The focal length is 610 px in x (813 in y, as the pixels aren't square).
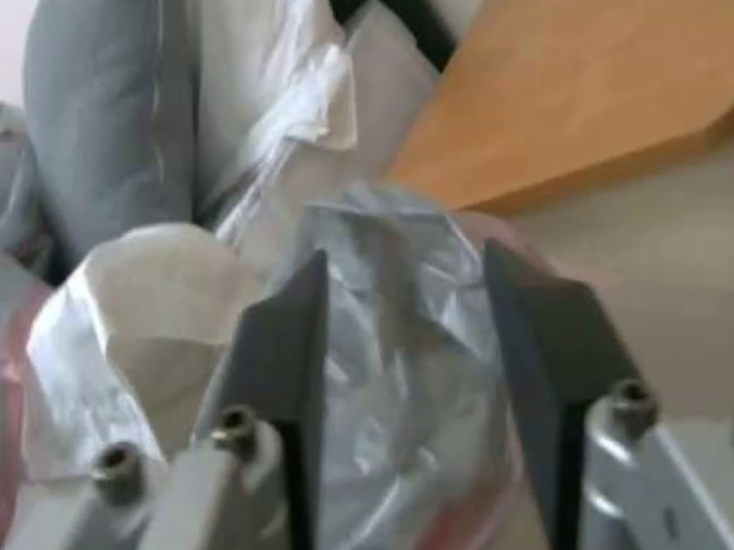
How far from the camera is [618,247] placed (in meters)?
0.437

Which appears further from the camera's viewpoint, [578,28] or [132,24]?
[132,24]

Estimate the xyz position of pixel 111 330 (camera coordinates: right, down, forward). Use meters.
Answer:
(-0.176, 0.028, 0.422)

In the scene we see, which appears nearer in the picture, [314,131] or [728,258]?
[728,258]

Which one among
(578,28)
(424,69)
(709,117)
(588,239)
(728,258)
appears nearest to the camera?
(709,117)

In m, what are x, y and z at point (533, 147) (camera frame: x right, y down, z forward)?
(0.122, -0.071, 0.447)

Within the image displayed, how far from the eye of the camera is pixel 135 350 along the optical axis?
43.7 centimetres

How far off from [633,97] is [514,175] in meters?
0.091

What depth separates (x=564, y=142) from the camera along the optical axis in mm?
417

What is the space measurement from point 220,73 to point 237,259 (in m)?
0.272

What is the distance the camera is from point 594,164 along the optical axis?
37.6 centimetres

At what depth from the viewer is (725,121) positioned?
315 millimetres

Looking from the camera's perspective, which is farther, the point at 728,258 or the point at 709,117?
the point at 728,258

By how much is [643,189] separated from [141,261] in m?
0.362

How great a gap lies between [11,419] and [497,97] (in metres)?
0.461

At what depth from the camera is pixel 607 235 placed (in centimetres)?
43.6

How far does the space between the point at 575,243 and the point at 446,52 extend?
1.480 ft

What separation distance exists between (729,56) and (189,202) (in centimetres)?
57.1

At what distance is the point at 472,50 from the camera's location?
0.681 meters

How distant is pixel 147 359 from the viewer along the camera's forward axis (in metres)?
0.448

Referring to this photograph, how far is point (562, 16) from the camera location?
547 millimetres

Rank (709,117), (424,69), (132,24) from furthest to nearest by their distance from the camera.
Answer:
(424,69) → (132,24) → (709,117)

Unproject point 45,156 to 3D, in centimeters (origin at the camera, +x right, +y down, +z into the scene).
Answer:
(-39.6, -11.0, 74.4)
